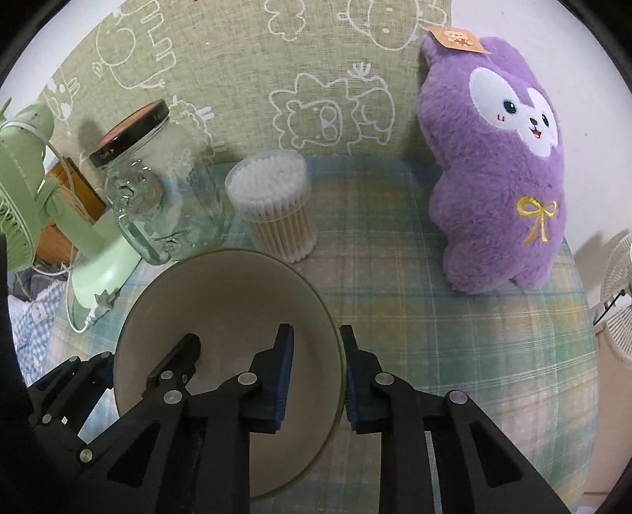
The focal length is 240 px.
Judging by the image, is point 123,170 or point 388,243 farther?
point 388,243

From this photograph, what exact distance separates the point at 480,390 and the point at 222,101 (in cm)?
33.7

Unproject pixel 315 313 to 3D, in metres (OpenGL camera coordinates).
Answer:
(0.001, -0.018, -0.103)

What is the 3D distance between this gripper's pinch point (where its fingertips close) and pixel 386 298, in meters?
0.066

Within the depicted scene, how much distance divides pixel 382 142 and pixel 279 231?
0.518 feet

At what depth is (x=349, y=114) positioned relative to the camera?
203 mm

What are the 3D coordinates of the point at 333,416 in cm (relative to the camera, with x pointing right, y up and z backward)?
(0.7, -5.3, -7.7)

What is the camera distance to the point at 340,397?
8.0cm

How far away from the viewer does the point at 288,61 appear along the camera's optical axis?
0.158 meters

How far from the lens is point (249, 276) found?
0.411 ft

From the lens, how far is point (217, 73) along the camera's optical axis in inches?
6.49

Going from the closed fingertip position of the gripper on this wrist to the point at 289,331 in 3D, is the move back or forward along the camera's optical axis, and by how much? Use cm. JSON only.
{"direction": "back", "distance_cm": 2.2}

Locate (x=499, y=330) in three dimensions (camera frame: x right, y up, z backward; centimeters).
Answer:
(13.9, -4.5, -14.0)

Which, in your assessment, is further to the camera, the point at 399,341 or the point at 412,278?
the point at 412,278

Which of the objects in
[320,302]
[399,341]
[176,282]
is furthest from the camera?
[399,341]

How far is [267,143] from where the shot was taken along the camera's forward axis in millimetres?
241

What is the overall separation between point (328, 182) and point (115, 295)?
261 mm

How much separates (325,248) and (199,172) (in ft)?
0.400

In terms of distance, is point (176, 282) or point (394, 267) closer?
point (176, 282)

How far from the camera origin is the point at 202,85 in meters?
0.175

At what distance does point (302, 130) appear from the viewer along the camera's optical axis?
0.224 metres

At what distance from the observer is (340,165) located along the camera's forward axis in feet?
0.788

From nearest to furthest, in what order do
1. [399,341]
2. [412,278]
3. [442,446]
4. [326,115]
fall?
1. [442,446]
2. [399,341]
3. [412,278]
4. [326,115]

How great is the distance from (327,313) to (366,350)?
0.235ft

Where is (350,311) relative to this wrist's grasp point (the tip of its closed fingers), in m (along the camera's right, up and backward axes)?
(0.024, 0.008, -0.038)

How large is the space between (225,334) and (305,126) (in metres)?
0.209

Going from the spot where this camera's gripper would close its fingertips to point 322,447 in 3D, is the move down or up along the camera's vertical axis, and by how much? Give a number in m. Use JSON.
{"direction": "down", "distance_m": 0.027}
